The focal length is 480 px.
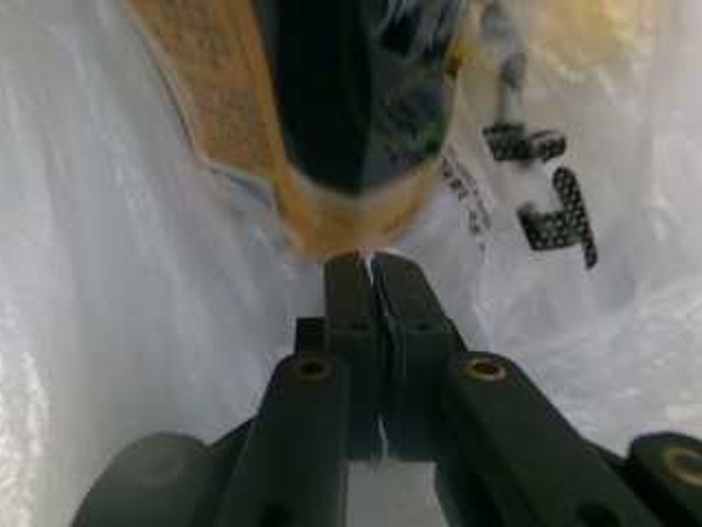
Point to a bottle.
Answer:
[345,113]

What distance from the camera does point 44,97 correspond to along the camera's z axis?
136 millimetres

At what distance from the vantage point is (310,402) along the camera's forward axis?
0.206 ft

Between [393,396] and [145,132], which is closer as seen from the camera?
[393,396]

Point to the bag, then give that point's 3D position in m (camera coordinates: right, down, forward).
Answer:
(27, 273), at (-0.085, 0.003, 0.120)

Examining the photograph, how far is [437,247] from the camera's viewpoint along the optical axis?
122 millimetres

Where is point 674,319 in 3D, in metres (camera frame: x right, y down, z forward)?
(0.086, 0.015, 0.132)

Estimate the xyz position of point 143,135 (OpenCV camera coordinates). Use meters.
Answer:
(-0.058, -0.036, 0.130)

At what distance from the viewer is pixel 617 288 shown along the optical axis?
12.0 centimetres

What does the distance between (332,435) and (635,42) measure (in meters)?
0.149

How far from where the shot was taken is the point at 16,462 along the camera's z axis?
0.389 ft

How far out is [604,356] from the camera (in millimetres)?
111

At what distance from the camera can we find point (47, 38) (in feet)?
0.464

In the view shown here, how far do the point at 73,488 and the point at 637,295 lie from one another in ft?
0.495

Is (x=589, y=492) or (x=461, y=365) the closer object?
(x=589, y=492)

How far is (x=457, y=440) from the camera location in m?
0.071

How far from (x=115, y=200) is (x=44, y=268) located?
0.025 m

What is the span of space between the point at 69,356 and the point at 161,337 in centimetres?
2.3

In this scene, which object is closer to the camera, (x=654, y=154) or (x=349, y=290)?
(x=349, y=290)
